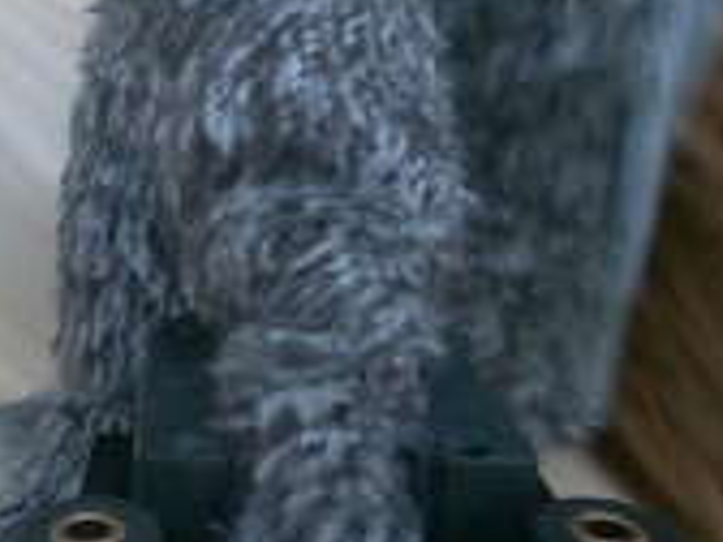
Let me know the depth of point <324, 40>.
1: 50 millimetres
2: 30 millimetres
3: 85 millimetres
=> 3
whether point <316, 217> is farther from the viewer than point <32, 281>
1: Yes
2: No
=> 2
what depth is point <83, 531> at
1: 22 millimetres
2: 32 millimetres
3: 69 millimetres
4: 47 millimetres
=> 3
